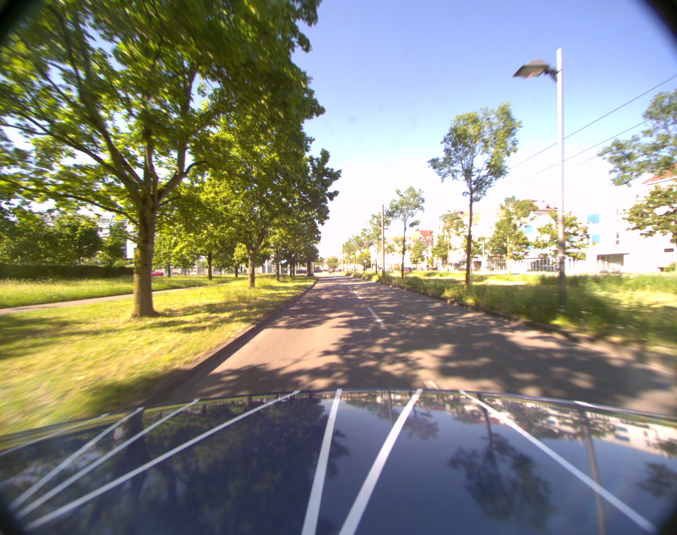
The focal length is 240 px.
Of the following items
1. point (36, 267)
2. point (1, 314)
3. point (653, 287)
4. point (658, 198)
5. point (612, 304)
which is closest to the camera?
point (612, 304)

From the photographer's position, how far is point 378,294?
1478 cm

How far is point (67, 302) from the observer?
11980 mm

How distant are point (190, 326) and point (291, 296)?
267 inches

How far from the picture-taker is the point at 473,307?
8161mm

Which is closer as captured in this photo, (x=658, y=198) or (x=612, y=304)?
(x=612, y=304)

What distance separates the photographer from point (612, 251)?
36.6 metres

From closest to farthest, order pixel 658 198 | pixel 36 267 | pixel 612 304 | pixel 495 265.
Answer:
pixel 612 304 < pixel 658 198 < pixel 36 267 < pixel 495 265

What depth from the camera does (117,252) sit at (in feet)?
141

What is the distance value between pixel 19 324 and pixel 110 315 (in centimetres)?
194

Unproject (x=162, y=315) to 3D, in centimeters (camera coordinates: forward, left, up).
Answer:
(852, 637, -161)

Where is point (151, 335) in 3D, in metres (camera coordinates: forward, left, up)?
(5.85, 4.64, -1.60)

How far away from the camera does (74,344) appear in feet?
17.6

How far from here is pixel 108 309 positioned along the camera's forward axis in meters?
9.41

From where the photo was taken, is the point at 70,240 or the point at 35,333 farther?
the point at 70,240

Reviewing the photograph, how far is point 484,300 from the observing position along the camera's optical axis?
7.77 m

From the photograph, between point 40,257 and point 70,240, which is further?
point 70,240

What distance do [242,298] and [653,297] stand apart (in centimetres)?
1749

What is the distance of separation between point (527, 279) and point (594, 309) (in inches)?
571

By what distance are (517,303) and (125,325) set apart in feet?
37.0

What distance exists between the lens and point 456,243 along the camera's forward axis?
249 ft

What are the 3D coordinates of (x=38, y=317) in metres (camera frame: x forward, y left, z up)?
(7.96, 10.09, -1.59)

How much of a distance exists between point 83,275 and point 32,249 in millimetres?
6188
